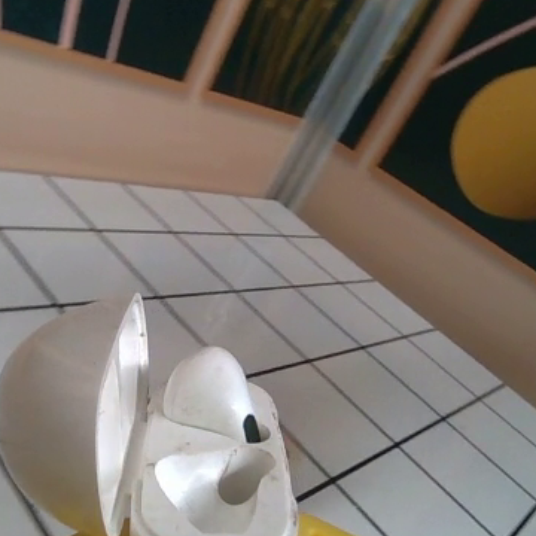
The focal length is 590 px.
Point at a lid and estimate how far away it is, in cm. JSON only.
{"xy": [72, 402], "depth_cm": 6.7}
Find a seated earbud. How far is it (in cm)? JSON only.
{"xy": [207, 387], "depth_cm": 8.8}
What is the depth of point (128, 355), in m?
0.084
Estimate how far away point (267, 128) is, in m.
0.820
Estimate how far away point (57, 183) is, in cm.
58.0
